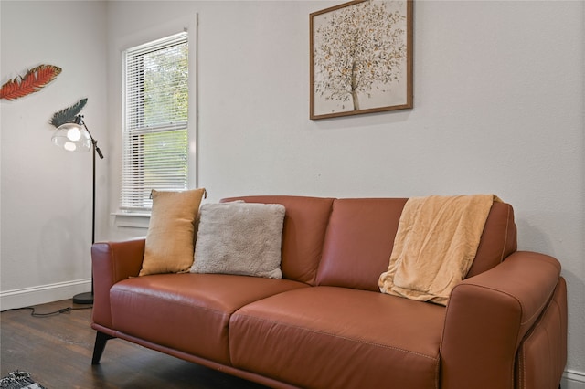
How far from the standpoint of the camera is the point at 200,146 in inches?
133

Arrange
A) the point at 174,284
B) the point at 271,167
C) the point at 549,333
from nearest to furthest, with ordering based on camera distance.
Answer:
the point at 549,333 → the point at 174,284 → the point at 271,167

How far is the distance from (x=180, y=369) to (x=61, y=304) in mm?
1824

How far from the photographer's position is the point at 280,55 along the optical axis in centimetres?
292

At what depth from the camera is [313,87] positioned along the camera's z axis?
108 inches

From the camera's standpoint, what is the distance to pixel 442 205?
193cm

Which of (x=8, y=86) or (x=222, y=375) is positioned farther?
(x=8, y=86)

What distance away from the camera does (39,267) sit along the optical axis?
3586mm

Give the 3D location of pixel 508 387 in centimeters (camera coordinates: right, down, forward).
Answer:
(57, 51, 116)

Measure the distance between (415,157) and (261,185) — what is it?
109 cm

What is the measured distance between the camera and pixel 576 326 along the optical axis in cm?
195

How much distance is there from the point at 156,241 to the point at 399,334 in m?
1.55

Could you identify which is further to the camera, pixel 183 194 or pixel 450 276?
pixel 183 194

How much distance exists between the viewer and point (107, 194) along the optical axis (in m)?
4.07

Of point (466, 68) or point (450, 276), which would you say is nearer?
point (450, 276)

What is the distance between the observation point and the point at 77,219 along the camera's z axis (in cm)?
386

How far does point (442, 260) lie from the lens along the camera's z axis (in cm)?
180

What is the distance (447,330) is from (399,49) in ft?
5.45

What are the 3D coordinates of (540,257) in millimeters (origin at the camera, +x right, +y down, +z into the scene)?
(999, 256, 1766)

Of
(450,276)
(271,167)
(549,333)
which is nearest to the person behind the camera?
(549,333)

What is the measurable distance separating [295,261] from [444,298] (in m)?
0.85

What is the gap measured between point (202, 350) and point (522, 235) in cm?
154

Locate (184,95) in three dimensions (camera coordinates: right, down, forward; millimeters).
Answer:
(-872, -798, 3531)
